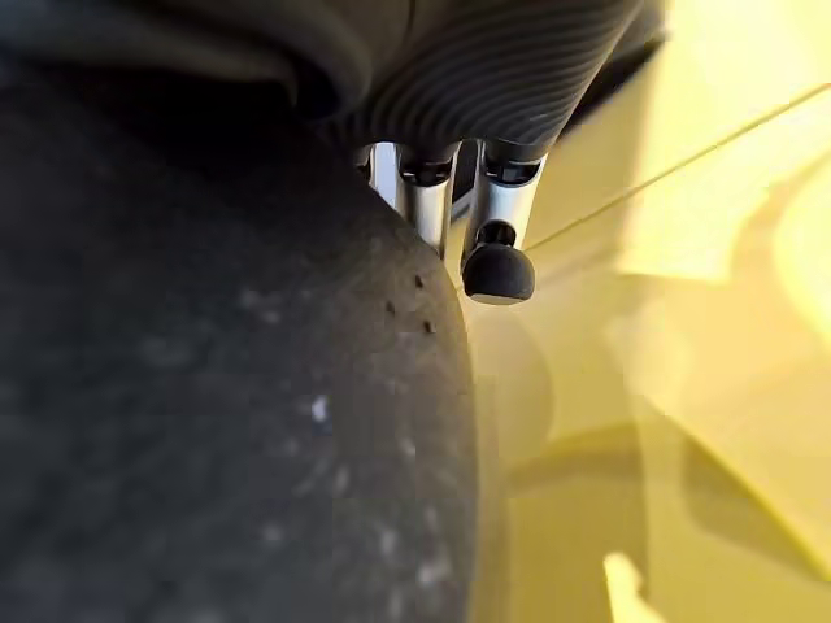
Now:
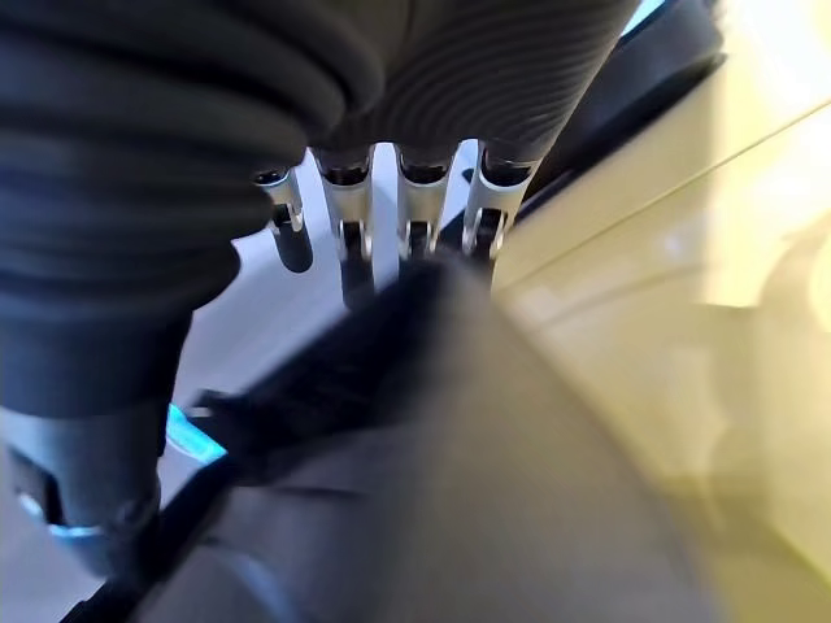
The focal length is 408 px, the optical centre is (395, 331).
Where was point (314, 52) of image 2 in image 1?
on the gripper
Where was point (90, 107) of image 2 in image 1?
on the gripper
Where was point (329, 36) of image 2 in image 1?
on the gripper
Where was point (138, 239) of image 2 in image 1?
on the gripper
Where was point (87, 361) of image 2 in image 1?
on the gripper
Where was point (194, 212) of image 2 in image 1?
on the gripper
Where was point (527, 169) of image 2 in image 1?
on the gripper
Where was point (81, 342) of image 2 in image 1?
on the gripper
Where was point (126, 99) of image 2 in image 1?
on the gripper
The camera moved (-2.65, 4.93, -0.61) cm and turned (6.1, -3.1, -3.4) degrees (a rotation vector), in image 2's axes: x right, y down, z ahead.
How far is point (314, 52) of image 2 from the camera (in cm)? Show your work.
In image 1: it moves with the camera, so can't triangulate
Depth ≈ 4.8 cm
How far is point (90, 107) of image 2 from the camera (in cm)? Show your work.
In image 1: it moves with the camera, so can't triangulate
Depth ≈ 3.0 cm
